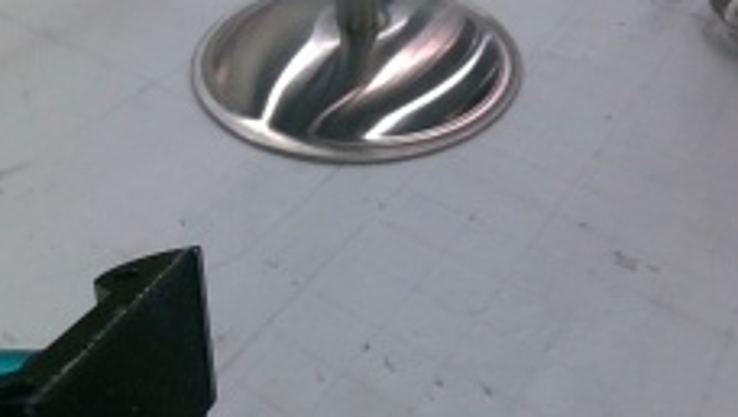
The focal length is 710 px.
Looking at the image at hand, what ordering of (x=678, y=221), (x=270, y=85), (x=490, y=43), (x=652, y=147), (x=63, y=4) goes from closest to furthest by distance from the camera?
(x=678, y=221) → (x=652, y=147) → (x=270, y=85) → (x=490, y=43) → (x=63, y=4)

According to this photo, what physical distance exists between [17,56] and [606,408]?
0.965 feet

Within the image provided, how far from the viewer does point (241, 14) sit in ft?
1.153

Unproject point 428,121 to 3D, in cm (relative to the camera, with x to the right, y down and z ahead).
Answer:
(2.5, -3.6, 29.2)

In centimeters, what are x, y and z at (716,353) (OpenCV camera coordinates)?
(11.0, 4.6, 21.1)

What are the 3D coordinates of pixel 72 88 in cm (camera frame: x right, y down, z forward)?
(-12.6, -5.1, 31.7)

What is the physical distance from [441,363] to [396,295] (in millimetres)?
30

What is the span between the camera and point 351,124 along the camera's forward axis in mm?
289

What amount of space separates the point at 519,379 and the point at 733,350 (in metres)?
0.071

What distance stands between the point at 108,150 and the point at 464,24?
173 mm

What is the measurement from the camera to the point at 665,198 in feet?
0.861

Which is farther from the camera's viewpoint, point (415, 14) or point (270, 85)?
point (415, 14)

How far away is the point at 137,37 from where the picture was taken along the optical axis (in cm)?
34.7

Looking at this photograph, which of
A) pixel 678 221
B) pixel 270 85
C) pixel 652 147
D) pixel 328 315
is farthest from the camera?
pixel 270 85

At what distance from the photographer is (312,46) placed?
0.326m

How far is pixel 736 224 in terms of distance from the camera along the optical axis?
0.252m

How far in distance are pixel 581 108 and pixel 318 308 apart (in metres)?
0.154

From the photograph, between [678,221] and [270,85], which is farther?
[270,85]

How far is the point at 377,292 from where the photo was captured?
0.761 feet

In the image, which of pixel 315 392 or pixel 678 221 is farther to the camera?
pixel 678 221

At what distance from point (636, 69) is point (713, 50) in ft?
0.159

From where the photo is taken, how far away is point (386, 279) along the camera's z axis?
236mm

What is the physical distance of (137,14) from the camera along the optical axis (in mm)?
361
